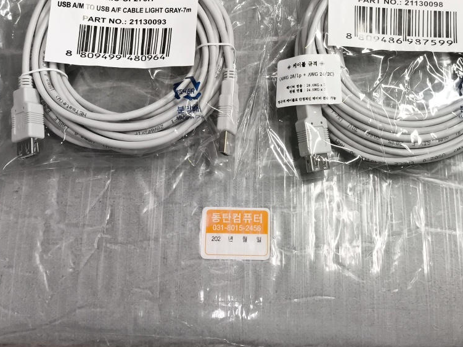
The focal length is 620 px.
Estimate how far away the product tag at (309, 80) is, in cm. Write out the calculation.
Edges: (276, 82), (340, 82)
Real span ≈ 4.0 cm
Span in the image = 340 − 276 = 64 px
Depth = focal length × real span / span in the image = 620 × 4.0 / 64 = 38.8 cm
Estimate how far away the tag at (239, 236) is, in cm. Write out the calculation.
Edges: (200, 234), (270, 234)
Real span ≈ 4.1 cm
Span in the image = 270 − 200 = 70 px
Depth = focal length × real span / span in the image = 620 × 4.1 / 70 = 36.3 cm
